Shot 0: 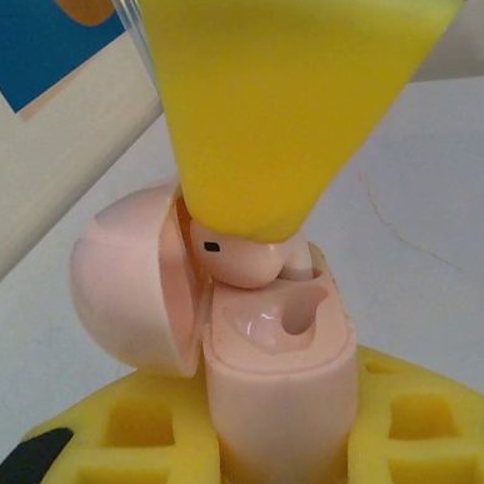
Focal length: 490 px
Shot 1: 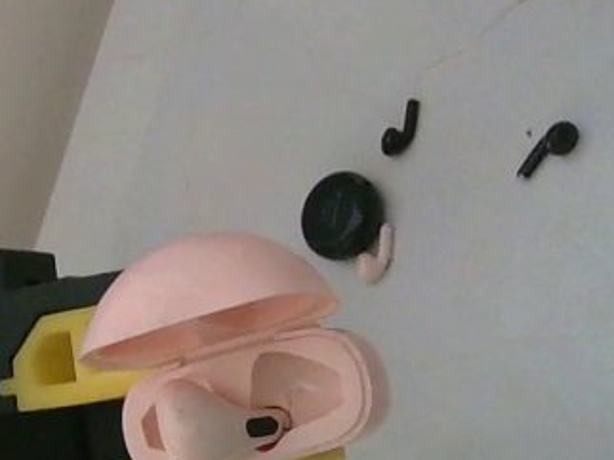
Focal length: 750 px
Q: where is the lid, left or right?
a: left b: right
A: a
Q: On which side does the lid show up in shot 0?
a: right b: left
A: b
